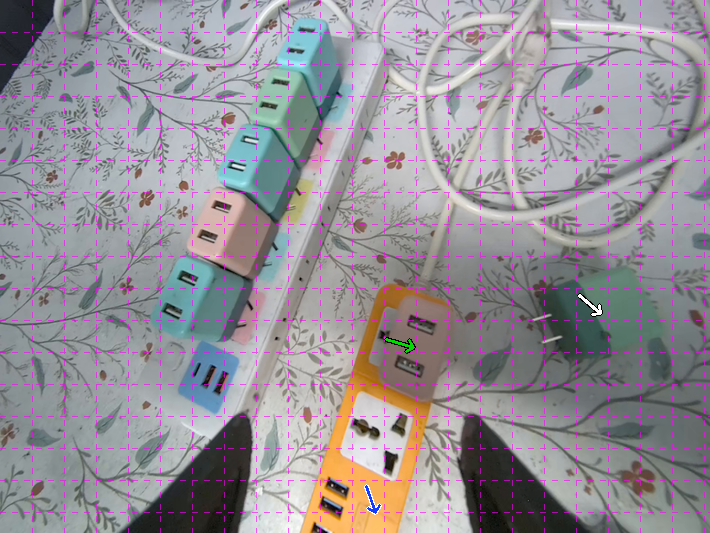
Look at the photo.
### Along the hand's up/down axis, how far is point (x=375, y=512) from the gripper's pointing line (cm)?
Down by 9.6 centimeters

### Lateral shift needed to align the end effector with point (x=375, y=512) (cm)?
Right by 0.9 centimeters

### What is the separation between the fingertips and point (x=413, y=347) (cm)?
5.0 centimeters

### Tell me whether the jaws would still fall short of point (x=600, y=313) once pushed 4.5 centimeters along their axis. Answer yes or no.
Yes

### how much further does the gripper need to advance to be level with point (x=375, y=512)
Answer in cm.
2.5 centimeters

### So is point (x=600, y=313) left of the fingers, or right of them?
Right

